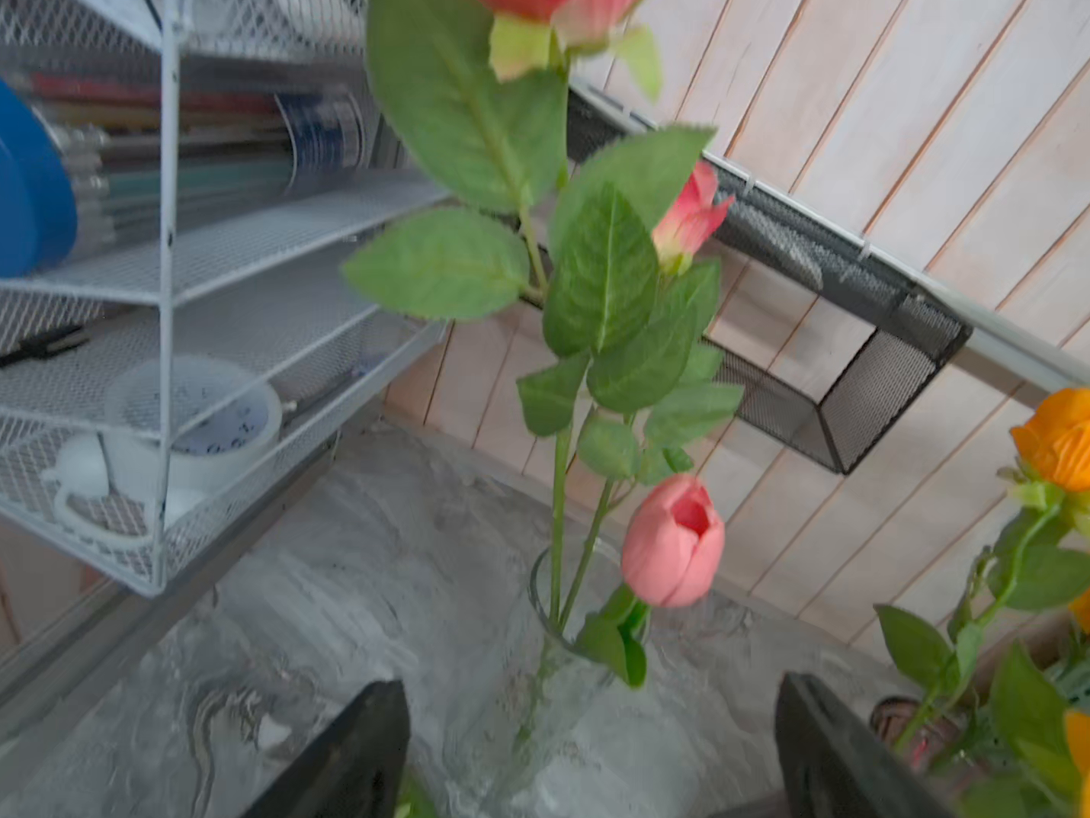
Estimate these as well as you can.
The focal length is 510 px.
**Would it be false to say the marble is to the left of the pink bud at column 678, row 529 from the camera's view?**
No.

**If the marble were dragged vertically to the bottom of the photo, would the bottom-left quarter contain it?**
Yes.

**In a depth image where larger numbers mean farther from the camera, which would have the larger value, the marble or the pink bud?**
The marble.

